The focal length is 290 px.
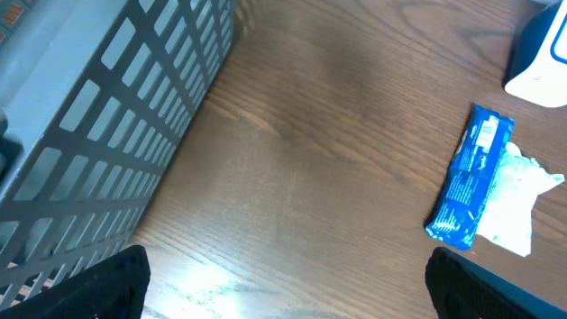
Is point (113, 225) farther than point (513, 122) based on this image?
No

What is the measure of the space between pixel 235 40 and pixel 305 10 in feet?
0.356

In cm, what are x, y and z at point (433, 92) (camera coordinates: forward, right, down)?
(41.1, 21.2, -9.5)

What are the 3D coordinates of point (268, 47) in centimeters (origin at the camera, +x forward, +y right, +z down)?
(39.8, -2.1, -15.3)

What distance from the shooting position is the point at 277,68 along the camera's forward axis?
0.395 m

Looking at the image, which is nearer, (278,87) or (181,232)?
(181,232)

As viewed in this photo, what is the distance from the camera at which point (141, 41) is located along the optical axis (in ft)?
0.570

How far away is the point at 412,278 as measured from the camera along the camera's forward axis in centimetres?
36.9

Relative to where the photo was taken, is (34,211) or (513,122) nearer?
(34,211)

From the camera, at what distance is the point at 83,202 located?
0.199 meters

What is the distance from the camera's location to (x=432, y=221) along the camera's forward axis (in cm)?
37.0

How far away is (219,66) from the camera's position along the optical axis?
372 millimetres

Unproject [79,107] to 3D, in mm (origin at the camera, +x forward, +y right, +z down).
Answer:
(148, -104, -26)

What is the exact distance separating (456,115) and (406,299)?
0.848ft

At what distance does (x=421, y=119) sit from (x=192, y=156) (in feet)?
1.022

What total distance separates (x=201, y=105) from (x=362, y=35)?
0.807 feet

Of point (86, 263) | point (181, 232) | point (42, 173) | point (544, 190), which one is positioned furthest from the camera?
point (544, 190)

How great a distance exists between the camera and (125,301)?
87 millimetres

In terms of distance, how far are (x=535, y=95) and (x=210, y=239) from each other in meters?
0.488

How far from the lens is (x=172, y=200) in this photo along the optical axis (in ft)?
1.171

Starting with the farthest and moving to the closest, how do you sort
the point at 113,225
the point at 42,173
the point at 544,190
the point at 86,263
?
the point at 544,190 → the point at 113,225 → the point at 86,263 → the point at 42,173

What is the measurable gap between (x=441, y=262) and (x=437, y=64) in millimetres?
410

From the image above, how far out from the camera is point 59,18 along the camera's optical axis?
1.152 feet
